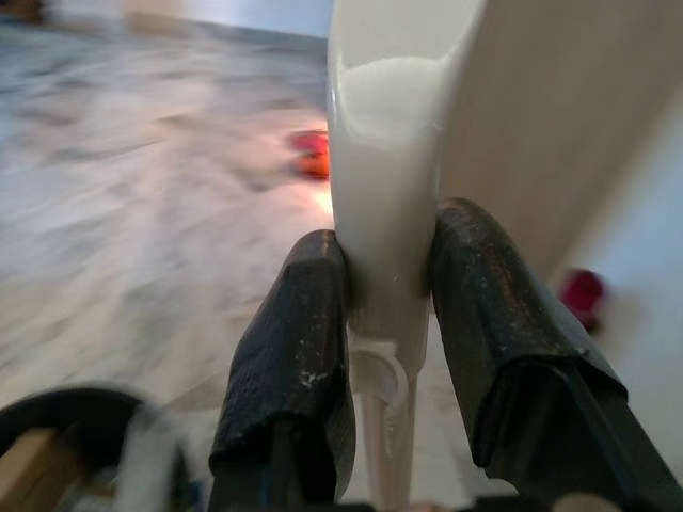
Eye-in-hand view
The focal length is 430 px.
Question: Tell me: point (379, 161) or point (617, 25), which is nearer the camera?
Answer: It looks like point (379, 161) is nearer.

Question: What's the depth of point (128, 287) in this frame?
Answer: About 40.4 in from the camera.

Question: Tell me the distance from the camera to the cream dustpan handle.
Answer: Around 2.9 in.

